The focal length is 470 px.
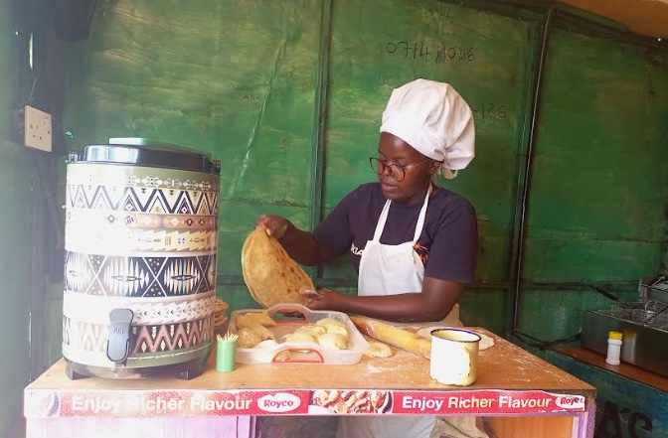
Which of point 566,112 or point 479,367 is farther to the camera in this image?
point 566,112

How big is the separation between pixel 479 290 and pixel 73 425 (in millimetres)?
2073

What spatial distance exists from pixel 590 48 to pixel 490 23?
653mm

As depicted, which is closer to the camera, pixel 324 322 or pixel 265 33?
pixel 324 322

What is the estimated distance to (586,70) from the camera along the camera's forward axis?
2598mm

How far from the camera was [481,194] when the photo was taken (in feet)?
8.15

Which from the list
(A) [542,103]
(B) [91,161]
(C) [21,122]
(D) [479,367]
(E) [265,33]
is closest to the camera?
(B) [91,161]

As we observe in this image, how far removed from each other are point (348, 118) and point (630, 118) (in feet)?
5.59

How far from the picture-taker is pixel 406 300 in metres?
1.54

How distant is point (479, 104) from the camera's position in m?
2.41

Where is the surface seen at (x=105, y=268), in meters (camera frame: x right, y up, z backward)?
(-0.39, -0.09, -0.82)

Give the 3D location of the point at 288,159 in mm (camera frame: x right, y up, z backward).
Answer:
(-206, 272, -2164)

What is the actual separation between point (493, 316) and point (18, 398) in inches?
85.2

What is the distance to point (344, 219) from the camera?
6.79 ft

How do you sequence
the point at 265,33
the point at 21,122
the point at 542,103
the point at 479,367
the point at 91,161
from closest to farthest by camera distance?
the point at 91,161, the point at 479,367, the point at 21,122, the point at 265,33, the point at 542,103

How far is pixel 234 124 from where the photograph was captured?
2.08 m

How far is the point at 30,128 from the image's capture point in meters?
1.59

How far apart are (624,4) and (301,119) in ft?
5.60

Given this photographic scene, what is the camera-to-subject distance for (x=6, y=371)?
5.05ft

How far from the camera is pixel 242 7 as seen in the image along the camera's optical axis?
204 centimetres

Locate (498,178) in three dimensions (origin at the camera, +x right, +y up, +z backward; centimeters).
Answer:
(87, 21, -250)

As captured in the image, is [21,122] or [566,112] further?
[566,112]

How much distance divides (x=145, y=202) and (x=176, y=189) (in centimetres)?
6
